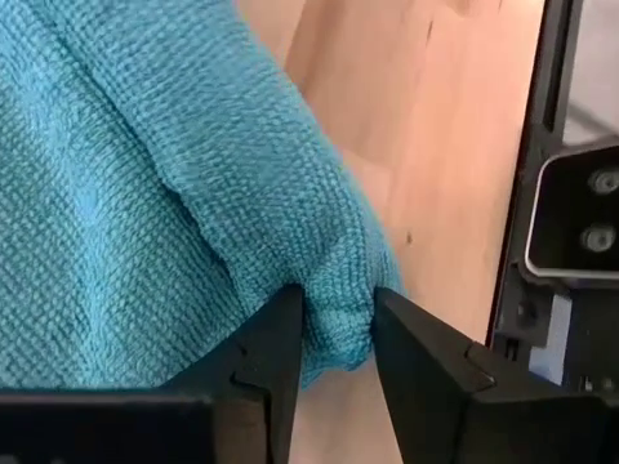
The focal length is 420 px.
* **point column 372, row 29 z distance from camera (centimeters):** 13.4
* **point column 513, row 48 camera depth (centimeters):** 16.1
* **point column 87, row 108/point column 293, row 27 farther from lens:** point column 293, row 27
